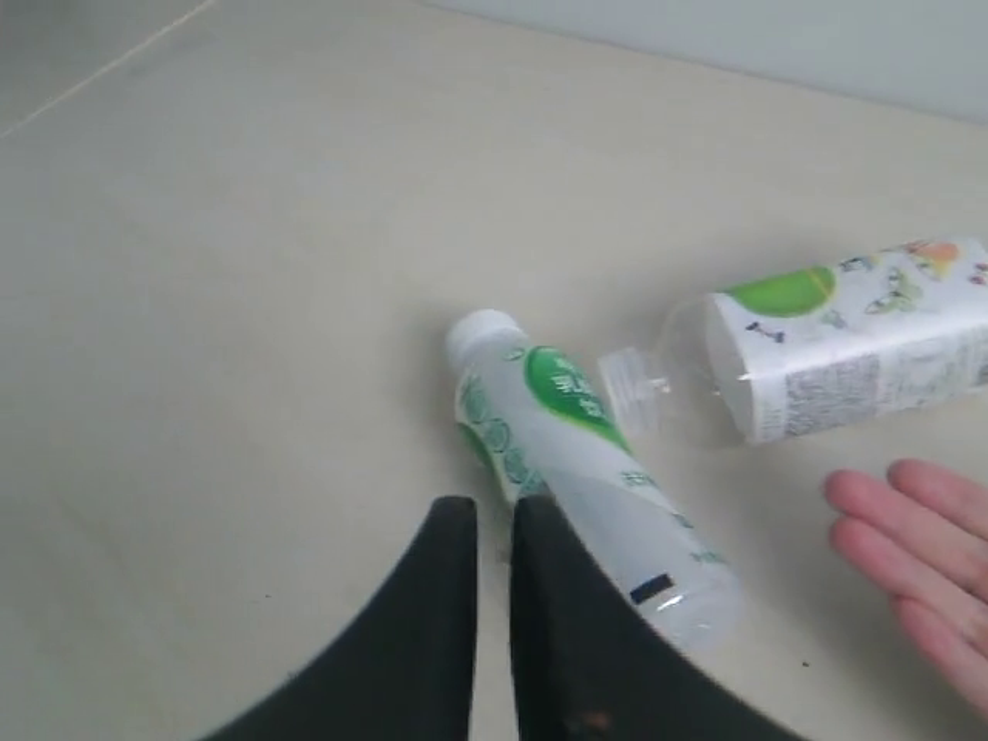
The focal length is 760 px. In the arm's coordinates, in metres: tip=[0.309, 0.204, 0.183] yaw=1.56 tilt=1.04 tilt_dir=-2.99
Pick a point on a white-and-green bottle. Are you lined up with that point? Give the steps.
White-and-green bottle: at (533, 417)
Where the gripper would land if lowered vertically: below the image
Gap right in the image ≈ -0.022 m
Gap up in the image ≈ 0.124 m
Image right, in the arm's axes = (cos(yaw), sin(yaw)) = (cos(1.56), sin(1.56)) = (0.011, 1.000)
Image up, in the arm's axes = (-sin(yaw), cos(yaw)) = (-1.000, 0.011)
Move = gap right × image right + gap up × image up = -0.022 × (0.011, 1.000) + 0.124 × (-1.000, 0.011) = (-0.124, -0.021) m
New position = tip + move = (0.309, 0.204) + (-0.124, -0.021) = (0.185, 0.183) m
Length of the move = √((-0.124)² + (-0.021)²) = 0.126 m
Lined up (within 0.02 m)? 0.126 ≥ 0.02, so no
